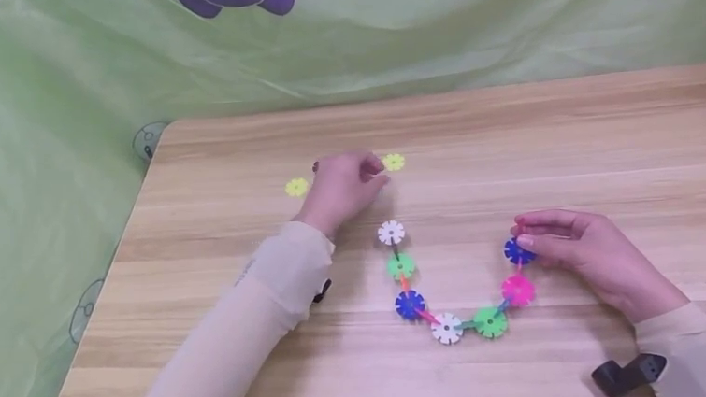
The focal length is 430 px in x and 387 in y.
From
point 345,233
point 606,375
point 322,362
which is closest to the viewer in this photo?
point 606,375

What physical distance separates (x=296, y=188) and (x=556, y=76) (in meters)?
0.43

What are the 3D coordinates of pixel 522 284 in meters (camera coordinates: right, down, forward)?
(0.177, 0.098, 0.461)

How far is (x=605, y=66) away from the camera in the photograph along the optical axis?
602 millimetres

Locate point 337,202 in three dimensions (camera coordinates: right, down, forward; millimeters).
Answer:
(-16, 4, 463)

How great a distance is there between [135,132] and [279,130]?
246 millimetres

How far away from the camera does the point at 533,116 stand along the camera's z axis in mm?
603

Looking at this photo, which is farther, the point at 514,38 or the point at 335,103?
the point at 335,103

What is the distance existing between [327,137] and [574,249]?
39.3 centimetres

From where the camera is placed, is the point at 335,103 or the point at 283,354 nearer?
the point at 283,354

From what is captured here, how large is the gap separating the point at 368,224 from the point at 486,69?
30.9 cm

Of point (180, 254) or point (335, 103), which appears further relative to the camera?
point (335, 103)

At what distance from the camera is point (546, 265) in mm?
469

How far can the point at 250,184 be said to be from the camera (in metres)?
0.65

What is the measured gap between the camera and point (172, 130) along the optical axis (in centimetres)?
73.7

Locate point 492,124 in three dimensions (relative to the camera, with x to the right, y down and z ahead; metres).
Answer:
(0.203, -0.119, 0.612)

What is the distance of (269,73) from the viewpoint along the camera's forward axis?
2.062ft

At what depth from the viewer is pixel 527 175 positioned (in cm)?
55.5

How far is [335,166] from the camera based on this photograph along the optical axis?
475 mm

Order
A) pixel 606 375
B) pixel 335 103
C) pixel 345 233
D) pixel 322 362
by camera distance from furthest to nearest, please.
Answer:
pixel 335 103
pixel 345 233
pixel 322 362
pixel 606 375

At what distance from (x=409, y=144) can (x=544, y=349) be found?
0.33 metres

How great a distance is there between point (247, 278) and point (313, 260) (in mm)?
63

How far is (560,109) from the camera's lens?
597 millimetres
